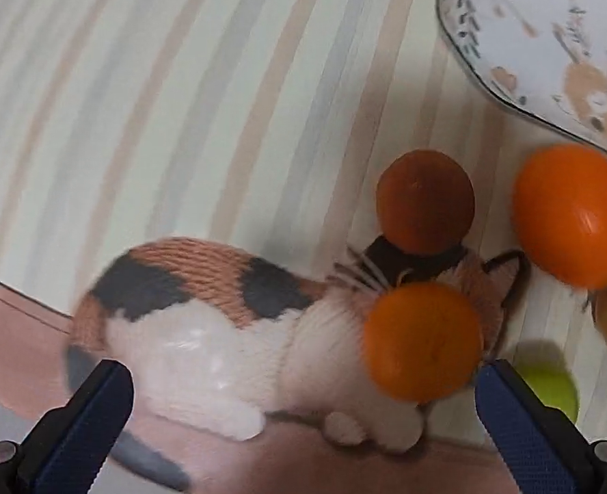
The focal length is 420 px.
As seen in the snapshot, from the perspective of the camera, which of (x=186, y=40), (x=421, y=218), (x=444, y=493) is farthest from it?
(x=186, y=40)

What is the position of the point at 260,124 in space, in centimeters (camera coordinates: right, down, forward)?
(-2.6, -7.5, 24.8)

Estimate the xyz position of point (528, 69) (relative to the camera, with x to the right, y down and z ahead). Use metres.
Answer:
(0.158, -0.123, 0.244)

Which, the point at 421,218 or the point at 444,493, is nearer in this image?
the point at 421,218

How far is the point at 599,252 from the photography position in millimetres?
185

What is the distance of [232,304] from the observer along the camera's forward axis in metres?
0.24

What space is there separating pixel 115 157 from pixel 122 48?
84 millimetres

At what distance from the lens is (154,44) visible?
0.833 feet

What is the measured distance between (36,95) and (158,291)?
0.587 feet

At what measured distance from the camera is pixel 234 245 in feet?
0.79

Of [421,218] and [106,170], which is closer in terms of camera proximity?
[421,218]

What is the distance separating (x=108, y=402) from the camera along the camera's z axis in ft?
0.31

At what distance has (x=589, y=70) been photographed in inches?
9.66

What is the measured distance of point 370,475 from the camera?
0.23 meters

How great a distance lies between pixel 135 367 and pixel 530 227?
0.24m

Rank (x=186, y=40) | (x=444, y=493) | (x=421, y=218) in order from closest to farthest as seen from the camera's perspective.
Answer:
(x=421, y=218)
(x=444, y=493)
(x=186, y=40)

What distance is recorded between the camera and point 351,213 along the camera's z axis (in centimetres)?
24.2

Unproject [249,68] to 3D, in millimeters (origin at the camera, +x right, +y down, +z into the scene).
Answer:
(-35, -115, 252)

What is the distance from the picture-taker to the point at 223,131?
247 millimetres

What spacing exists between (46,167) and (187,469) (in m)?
0.22

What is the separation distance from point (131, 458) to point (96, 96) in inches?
9.50

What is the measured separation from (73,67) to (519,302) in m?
0.34
